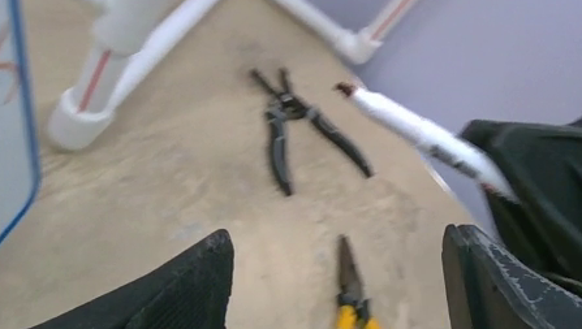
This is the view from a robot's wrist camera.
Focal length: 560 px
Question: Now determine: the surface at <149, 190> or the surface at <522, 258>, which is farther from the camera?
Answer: the surface at <149, 190>

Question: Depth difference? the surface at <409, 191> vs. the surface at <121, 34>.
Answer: ~29.8cm

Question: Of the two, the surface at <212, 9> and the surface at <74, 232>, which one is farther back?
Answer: the surface at <212, 9>

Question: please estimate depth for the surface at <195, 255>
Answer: ~12.1cm

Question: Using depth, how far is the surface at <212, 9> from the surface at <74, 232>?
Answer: ~33.4cm

